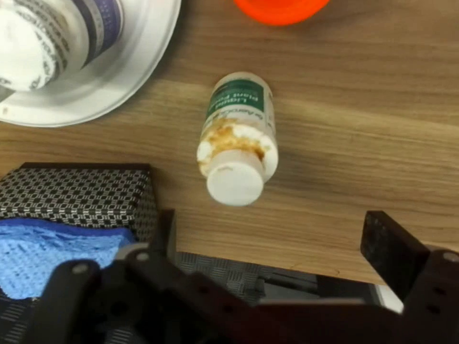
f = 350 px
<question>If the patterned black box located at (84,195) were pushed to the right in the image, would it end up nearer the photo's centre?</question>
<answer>yes</answer>
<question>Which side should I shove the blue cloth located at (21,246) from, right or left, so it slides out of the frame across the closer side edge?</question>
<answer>right</answer>
